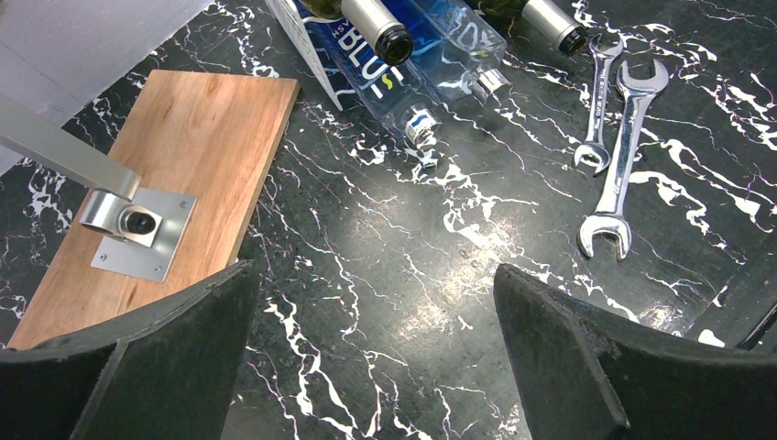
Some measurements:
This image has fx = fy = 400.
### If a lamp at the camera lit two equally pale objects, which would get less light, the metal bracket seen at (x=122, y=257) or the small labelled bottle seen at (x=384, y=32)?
the metal bracket

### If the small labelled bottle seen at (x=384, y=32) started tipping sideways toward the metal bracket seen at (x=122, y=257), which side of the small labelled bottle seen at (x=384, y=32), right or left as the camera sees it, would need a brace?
left

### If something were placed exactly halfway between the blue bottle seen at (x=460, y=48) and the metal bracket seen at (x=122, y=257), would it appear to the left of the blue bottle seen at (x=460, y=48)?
yes

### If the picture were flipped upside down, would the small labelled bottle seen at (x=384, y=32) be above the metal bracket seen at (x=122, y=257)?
no

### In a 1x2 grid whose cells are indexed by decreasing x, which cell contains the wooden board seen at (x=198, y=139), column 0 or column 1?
column 1

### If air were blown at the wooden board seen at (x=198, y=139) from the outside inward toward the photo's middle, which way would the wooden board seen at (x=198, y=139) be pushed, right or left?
right

